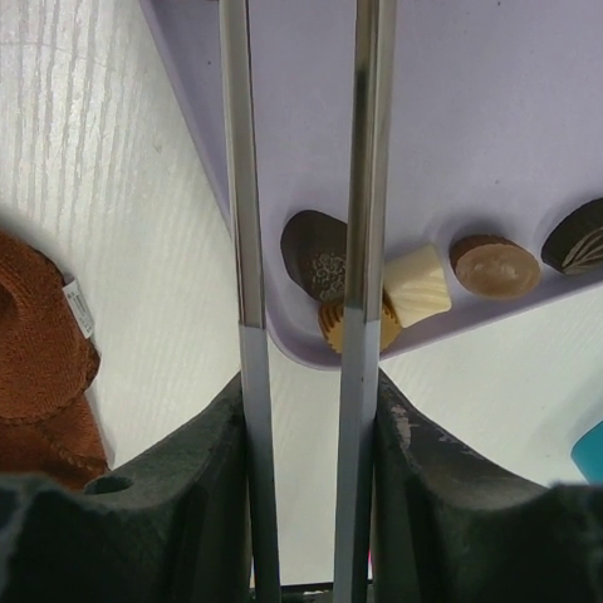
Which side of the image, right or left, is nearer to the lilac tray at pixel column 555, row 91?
Right
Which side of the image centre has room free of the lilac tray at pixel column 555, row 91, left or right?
Left
